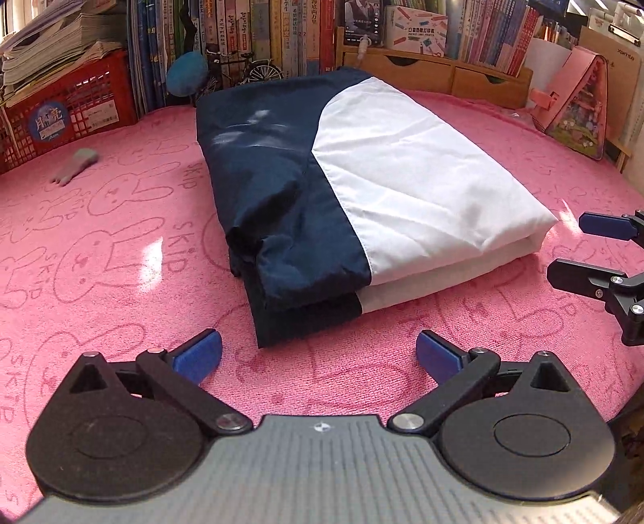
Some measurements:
- What's the distance from my viewpoint to the pink rabbit-print cloth at (101, 250)? No need to be exact. Use a full sentence.
- The distance between the camera and the pink rabbit-print cloth at (101, 250) comes out to 19 centimeters.
- Checking: how far is the small grey toy at (77, 163) from my camera right now? No need to be exact. Use a full sentence.
- The small grey toy at (77, 163) has a depth from the camera of 28 centimeters.
- What depth does the camera see point (355, 190) at? No need to be exact. Tell me briefly.
- The range from the camera to point (355, 190) is 18 centimeters.
- Tell me the distance between the pink rabbit-print cloth at (101, 250) and the small grey toy at (77, 163). No need to be exact. Use a full sentence.
- The segment joining the pink rabbit-print cloth at (101, 250) and the small grey toy at (77, 163) has a length of 21 centimeters.
- Any idea how far point (387, 231) is from point (143, 283)? No need to be exact. Tell me briefly.
- The distance from point (387, 231) to point (143, 283) is 15 centimeters.
- Which is further into the scene, point (143, 283) or point (357, 410)? Use a full sentence.
- Of the pair point (143, 283) and point (357, 410), the one farther out is point (143, 283).
